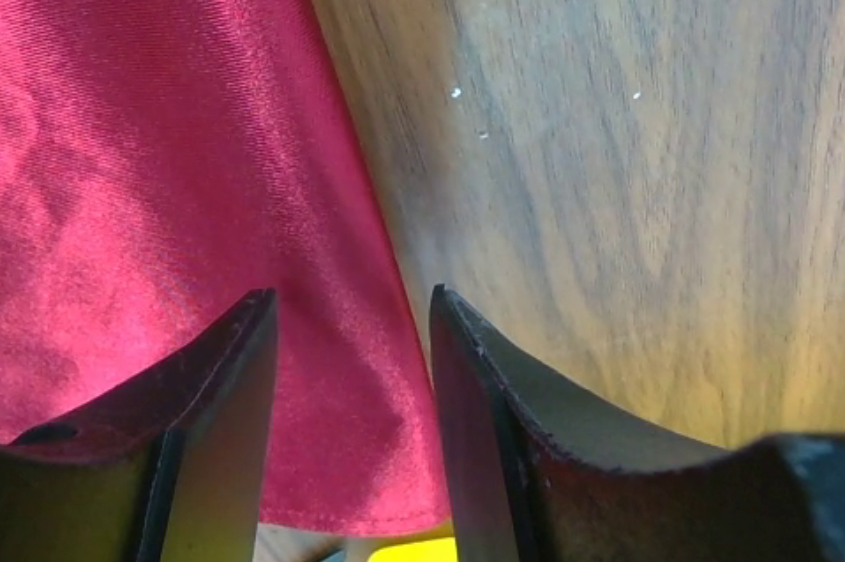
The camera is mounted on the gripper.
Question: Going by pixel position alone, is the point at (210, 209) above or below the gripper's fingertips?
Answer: The point at (210, 209) appears above the gripper's fingertips in the frame.

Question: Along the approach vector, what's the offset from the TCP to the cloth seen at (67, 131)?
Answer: Something like 2.2 cm.

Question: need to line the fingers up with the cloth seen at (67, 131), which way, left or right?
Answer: That's left.

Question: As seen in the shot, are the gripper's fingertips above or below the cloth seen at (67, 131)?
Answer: The gripper's fingertips appear below the cloth seen at (67, 131) in the shot.

